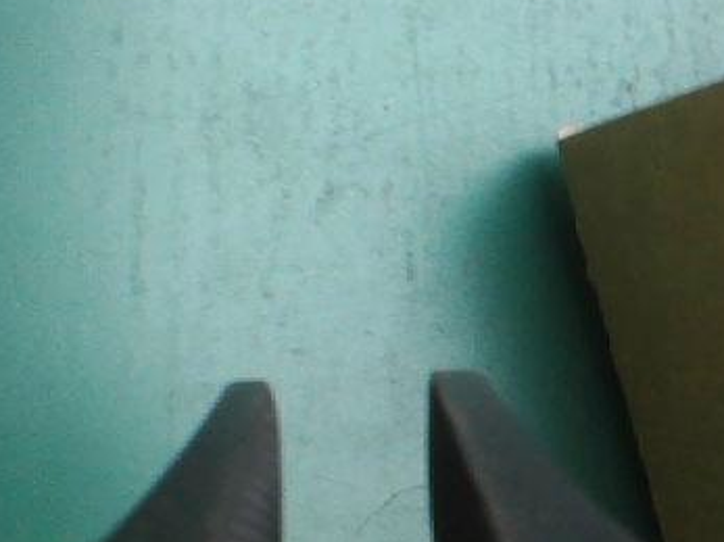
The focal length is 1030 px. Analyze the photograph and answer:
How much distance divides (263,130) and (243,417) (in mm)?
198

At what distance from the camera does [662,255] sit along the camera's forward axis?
276mm

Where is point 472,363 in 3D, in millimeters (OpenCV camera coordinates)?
(32, 27, 307)

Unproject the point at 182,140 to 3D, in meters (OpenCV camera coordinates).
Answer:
(-0.051, -0.037, 0.290)

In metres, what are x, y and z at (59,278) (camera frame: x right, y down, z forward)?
(-0.081, 0.002, 0.277)

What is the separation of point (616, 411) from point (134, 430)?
142 millimetres

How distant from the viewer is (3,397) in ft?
0.884

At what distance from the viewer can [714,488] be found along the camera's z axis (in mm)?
271

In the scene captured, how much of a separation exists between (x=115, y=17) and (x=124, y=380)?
10.3 cm

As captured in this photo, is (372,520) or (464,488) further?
(372,520)

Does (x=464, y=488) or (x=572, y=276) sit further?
(x=572, y=276)

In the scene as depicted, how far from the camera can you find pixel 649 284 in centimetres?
28.3

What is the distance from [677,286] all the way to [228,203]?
124mm

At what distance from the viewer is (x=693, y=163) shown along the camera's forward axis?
0.257 meters

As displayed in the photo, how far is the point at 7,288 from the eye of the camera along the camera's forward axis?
0.273 metres

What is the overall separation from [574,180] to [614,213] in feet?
0.058

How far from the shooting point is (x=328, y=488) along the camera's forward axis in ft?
0.959

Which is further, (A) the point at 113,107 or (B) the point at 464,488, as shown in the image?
(A) the point at 113,107

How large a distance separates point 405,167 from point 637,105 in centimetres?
8.3

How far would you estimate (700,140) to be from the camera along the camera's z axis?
253 mm

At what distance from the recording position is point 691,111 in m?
0.253
